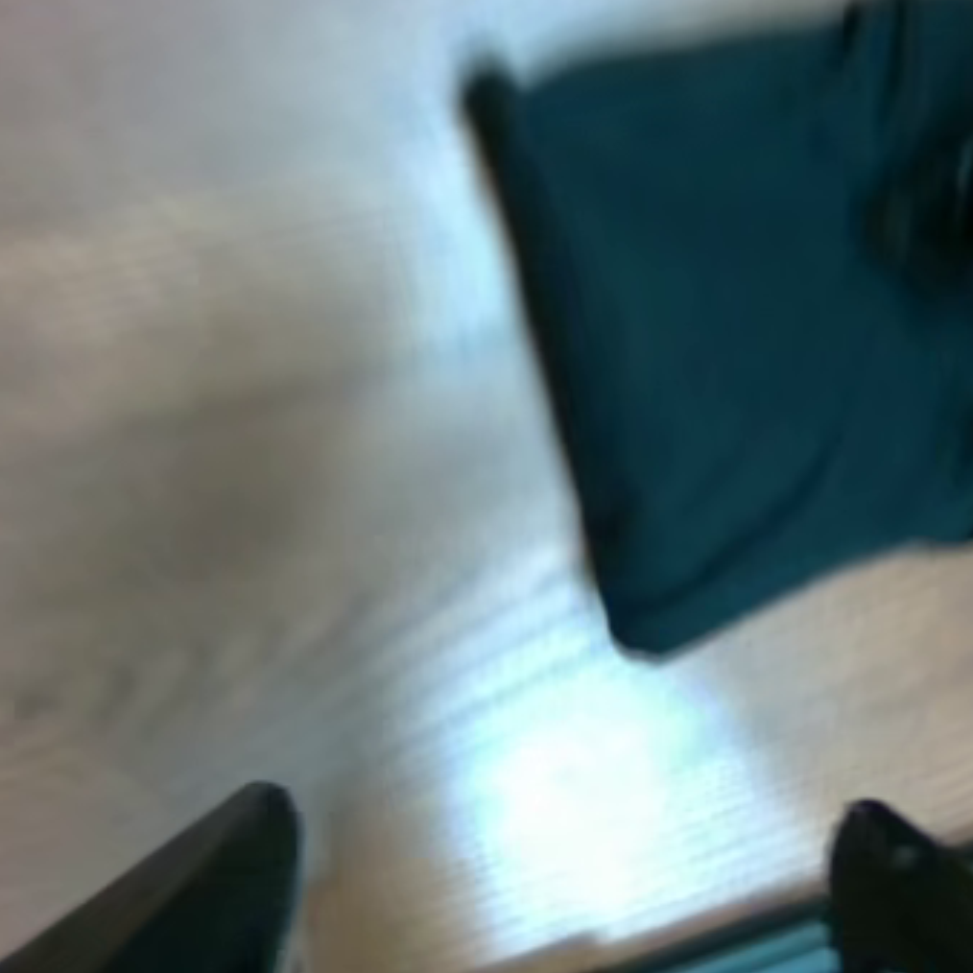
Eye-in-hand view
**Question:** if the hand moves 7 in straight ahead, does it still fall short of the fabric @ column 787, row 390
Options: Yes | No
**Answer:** Yes

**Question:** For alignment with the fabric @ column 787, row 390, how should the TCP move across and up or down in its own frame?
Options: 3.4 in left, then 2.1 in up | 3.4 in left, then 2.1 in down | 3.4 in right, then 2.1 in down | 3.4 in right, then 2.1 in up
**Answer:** 3.4 in right, then 2.1 in down

